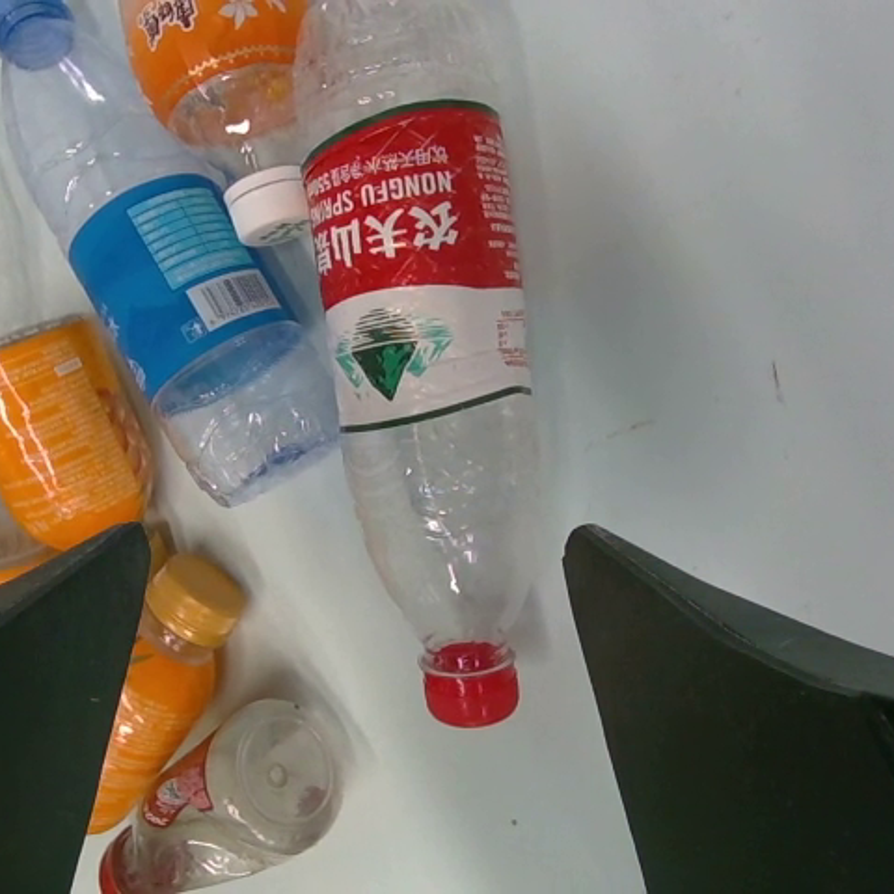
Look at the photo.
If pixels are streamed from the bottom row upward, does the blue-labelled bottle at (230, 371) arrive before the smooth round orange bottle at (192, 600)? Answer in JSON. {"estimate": "no"}
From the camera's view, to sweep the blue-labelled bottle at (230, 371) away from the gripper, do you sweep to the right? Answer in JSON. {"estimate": "no"}
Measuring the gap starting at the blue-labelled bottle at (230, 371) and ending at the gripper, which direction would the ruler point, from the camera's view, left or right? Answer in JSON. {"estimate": "right"}
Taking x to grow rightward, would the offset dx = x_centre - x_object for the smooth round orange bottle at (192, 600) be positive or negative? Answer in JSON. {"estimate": "positive"}
